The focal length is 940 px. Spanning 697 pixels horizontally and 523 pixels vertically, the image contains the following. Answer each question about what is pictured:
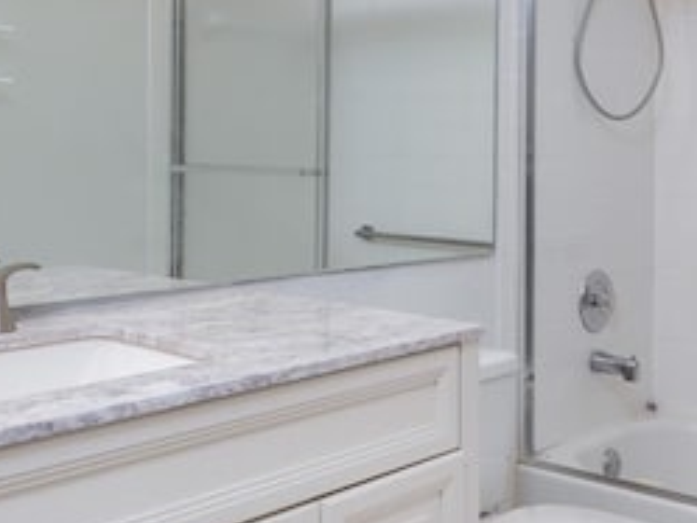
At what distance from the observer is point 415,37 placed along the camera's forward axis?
2.09 meters

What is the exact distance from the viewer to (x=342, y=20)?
1.93m

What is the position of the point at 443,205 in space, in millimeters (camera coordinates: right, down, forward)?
(219, -132, 2156)

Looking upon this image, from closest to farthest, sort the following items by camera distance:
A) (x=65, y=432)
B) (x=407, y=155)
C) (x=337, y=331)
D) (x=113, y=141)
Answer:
(x=65, y=432), (x=337, y=331), (x=113, y=141), (x=407, y=155)

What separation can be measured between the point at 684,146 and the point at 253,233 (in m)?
1.48

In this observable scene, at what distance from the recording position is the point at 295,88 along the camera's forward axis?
73.7 inches

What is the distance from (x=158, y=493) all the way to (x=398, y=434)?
364 mm

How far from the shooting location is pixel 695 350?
8.81 ft

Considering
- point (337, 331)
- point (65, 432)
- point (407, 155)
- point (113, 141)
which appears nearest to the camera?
point (65, 432)

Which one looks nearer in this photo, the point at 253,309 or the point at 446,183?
the point at 253,309

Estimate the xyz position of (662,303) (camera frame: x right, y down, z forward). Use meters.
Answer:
(0.91, 0.12, 2.74)

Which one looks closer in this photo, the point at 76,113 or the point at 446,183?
the point at 76,113

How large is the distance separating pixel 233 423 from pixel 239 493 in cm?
8

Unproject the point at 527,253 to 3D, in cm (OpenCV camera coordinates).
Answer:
(44, -2, 231)

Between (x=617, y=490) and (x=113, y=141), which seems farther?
(x=617, y=490)

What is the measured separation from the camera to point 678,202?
269cm

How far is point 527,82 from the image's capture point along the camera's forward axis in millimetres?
2248

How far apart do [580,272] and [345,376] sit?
1.44 meters

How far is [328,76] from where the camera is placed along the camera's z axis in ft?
6.35

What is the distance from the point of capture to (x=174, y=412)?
99 centimetres

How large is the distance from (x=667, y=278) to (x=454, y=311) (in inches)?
35.2

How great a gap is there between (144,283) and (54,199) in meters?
0.20

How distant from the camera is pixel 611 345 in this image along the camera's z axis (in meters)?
2.58
